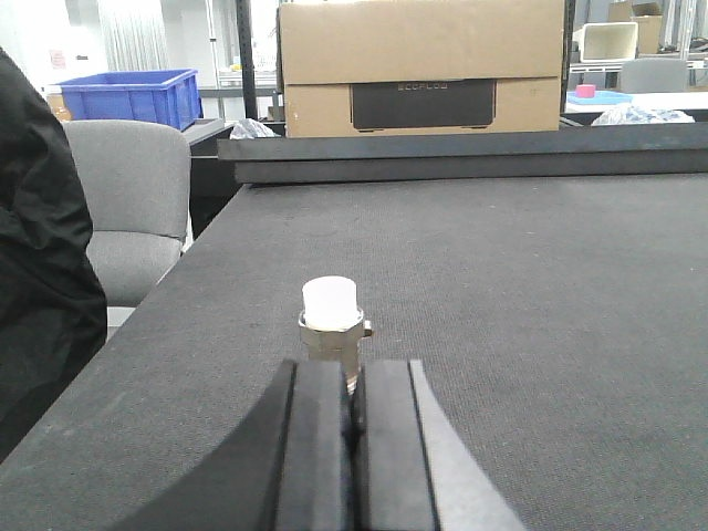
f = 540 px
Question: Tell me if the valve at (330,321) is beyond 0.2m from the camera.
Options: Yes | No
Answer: Yes

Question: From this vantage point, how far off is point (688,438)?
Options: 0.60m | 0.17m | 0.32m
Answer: 0.32m

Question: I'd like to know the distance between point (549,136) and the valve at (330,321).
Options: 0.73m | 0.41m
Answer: 0.73m

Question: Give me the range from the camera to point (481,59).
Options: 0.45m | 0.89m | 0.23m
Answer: 0.89m

